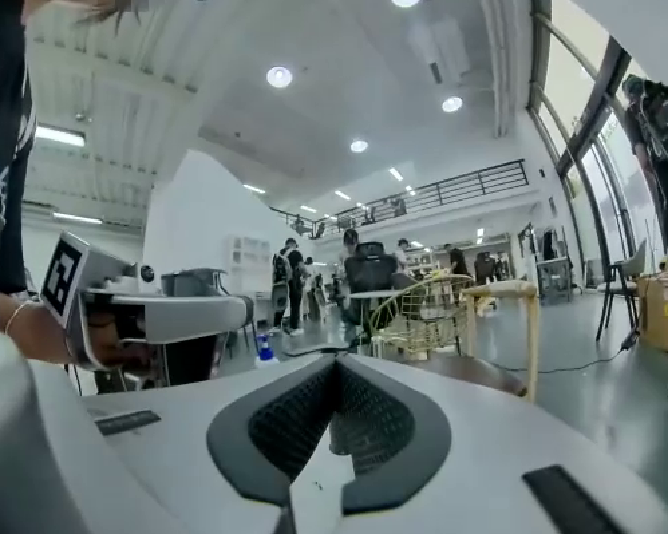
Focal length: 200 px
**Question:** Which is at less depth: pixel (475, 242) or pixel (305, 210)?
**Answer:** pixel (475, 242)

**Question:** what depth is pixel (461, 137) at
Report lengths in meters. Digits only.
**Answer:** 4.87

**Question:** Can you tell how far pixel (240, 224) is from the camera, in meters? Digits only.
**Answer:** 3.99

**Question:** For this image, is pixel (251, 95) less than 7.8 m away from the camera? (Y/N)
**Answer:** Y

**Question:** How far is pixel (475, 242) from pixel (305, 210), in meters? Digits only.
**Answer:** 7.62

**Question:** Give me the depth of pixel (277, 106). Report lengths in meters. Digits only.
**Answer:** 4.40

